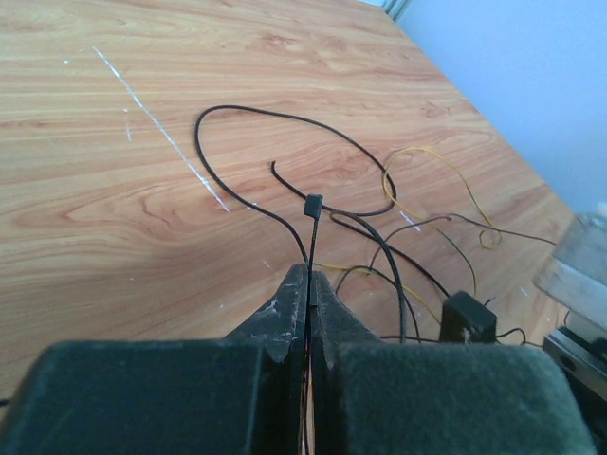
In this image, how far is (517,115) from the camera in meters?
0.643

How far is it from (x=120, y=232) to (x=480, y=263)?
1.030 ft

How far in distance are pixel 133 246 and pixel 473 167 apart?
431 mm

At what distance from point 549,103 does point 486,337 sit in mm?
621

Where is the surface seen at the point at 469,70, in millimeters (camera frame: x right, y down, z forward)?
(297, -298, 683)

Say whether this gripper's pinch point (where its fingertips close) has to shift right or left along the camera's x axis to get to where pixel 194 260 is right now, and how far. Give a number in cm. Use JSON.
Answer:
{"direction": "left", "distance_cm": 6.6}

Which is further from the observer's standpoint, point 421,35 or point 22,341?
point 421,35

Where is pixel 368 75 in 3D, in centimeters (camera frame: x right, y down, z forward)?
(7.9, -20.7, 49.1)

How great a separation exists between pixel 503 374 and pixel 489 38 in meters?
0.772

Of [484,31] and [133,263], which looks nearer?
[133,263]

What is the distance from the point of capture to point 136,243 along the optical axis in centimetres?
20.5

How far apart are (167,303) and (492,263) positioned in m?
0.314

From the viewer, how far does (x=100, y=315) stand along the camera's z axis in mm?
175

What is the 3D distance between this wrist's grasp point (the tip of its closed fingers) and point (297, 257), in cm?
10.6

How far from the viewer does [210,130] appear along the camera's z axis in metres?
0.285

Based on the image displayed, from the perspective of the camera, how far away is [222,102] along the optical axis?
31.1 cm

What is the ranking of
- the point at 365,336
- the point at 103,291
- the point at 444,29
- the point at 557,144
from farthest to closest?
the point at 444,29, the point at 557,144, the point at 103,291, the point at 365,336

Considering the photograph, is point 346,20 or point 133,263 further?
point 346,20

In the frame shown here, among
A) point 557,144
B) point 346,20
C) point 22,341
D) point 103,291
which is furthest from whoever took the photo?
point 557,144

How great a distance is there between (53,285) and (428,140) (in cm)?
41.9

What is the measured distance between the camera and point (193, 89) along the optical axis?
0.304 meters

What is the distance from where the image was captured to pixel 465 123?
1.846ft

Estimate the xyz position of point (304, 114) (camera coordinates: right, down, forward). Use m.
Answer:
(-0.004, -0.114, 0.362)

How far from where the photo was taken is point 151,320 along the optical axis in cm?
18.5

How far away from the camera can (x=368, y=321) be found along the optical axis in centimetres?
25.1

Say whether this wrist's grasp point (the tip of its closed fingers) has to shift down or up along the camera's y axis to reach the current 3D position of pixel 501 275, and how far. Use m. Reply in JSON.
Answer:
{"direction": "down", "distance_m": 0.026}

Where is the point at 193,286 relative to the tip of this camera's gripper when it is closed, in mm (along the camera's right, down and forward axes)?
(-64, 13, 57)
